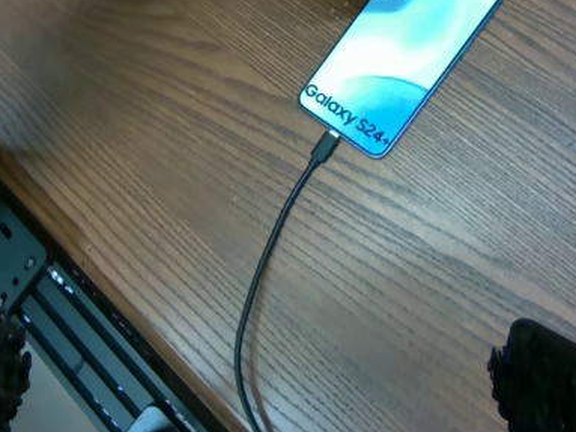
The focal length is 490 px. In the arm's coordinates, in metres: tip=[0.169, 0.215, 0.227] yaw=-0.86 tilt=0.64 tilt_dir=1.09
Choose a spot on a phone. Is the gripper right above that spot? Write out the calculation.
Phone: at (405, 39)
Spot straight below the gripper: (366, 272)
Offset right in the image ≈ 0.030 m
Offset up in the image ≈ 0.156 m
Image right, in the arm's axes = (cos(yaw), sin(yaw)) = (cos(-0.86), sin(-0.86)) = (0.652, -0.758)
Image up, in the arm's axes = (-sin(yaw), cos(yaw)) = (0.758, 0.652)
Move = offset right * image right + offset up * image up = 0.030 * (0.652, -0.758) + 0.156 * (0.758, 0.652) = (0.138, 0.079) m
New position = tip + move = (0.169, 0.215) + (0.138, 0.079) = (0.307, 0.294) m
Distance to move = sqrt(0.138^2 + 0.079^2) = 0.159 m
Lined up (within 0.02 m)? 0.159 >= 0.02, so no
